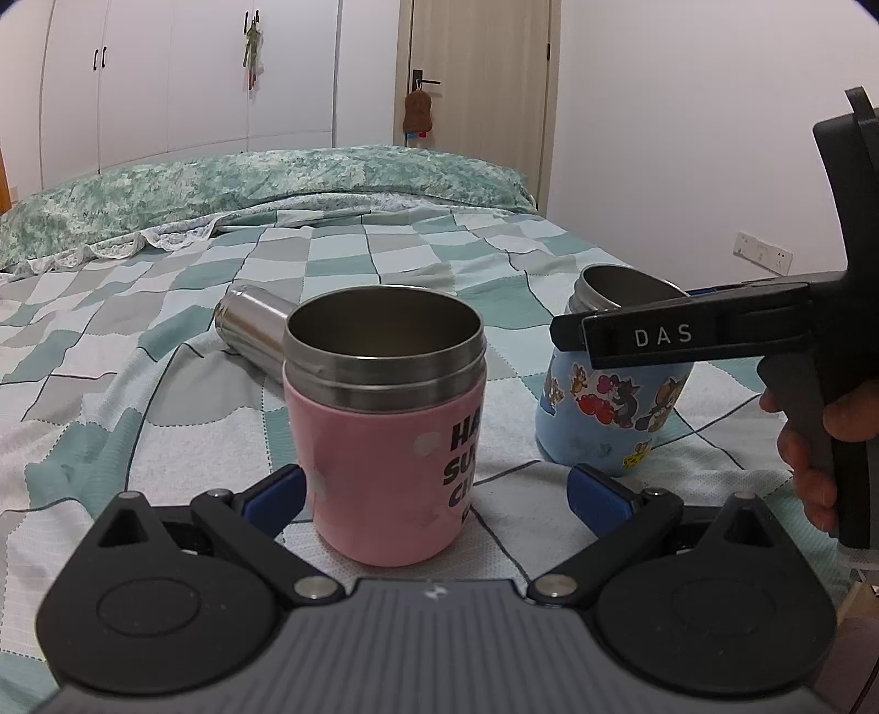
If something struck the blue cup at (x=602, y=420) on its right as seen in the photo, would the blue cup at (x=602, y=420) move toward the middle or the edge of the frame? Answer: the middle
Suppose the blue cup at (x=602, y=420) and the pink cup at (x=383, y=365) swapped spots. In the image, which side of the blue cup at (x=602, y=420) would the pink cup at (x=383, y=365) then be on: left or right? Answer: right
